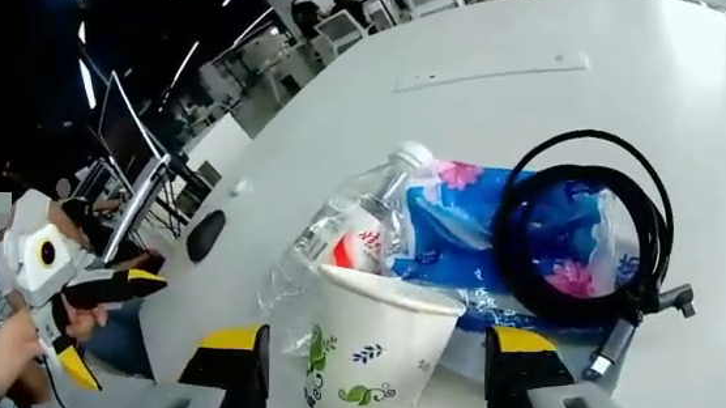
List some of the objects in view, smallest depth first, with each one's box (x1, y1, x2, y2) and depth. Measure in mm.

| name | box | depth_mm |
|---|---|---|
| blue tissue pack | [388, 161, 606, 330] | 161 |
| clear plastic bottle | [259, 141, 434, 352] | 163 |
| black computer mouse | [187, 211, 226, 263] | 380 |
| computer monitor | [102, 156, 171, 264] | 422 |
| white office chair | [316, 9, 368, 56] | 2476 |

